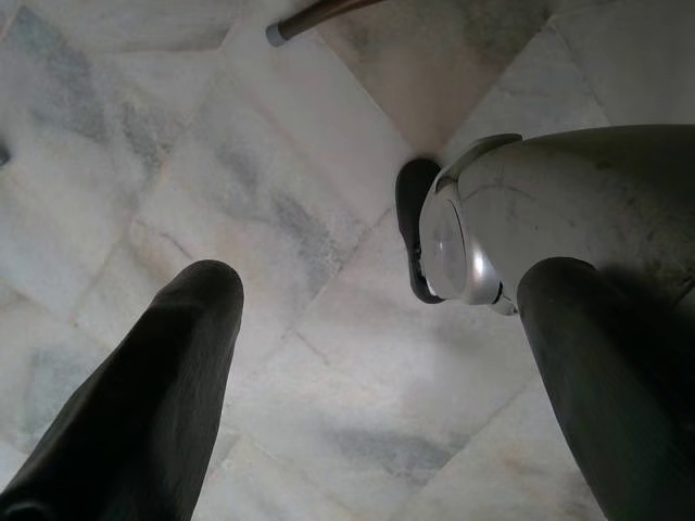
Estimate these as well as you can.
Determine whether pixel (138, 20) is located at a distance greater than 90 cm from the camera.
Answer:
no
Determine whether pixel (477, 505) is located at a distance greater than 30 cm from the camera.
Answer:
yes
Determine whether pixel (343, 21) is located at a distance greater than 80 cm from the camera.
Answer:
no
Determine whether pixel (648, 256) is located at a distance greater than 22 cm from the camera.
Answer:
no
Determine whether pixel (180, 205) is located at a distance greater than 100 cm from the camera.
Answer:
no
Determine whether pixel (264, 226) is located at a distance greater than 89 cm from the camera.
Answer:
no
